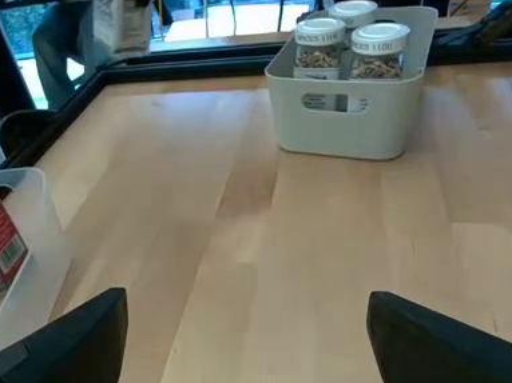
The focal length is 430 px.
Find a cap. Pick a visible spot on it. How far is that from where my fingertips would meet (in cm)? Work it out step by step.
Where the fingertips would meet: pixel (238, 311), depth ≈ 11.0 cm
Cap: pixel (378, 39), depth ≈ 34.0 cm
Ahead = object depth - fingertip depth = 34.0 - 11.0 = 23.0 cm
Right of the fingertips ≈ 13.3 cm
Down from the fingertips ≈ -17.5 cm
Straight-line distance = √(ahead² + right² + down²) = √(23.0² + 13.3² + (-17.5)²) = 31.8 cm
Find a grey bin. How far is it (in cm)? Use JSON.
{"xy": [364, 135], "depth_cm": 39.1}
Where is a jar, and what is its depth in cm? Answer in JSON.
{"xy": [320, 32], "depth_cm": 37.9}
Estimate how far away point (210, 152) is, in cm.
46.6
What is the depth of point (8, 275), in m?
0.346
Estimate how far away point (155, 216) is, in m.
0.399
